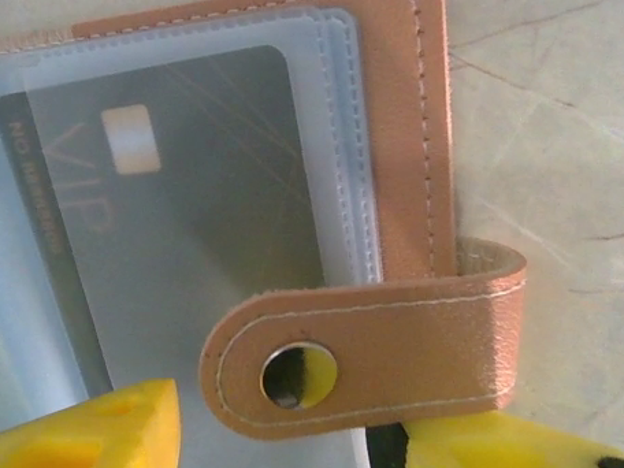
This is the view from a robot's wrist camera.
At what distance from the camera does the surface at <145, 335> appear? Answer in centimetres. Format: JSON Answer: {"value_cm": 10.4}
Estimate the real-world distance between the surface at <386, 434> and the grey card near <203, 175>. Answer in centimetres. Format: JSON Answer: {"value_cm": 4.8}
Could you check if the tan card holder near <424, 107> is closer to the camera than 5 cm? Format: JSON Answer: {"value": false}
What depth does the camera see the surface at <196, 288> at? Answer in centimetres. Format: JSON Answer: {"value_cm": 9.6}
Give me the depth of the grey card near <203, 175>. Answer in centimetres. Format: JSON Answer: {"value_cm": 8.7}
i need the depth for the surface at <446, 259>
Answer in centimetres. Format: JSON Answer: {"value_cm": 8.4}
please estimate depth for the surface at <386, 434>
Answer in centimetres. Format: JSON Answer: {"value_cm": 8.1}
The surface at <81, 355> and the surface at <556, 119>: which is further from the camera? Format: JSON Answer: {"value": "surface at <81, 355>"}
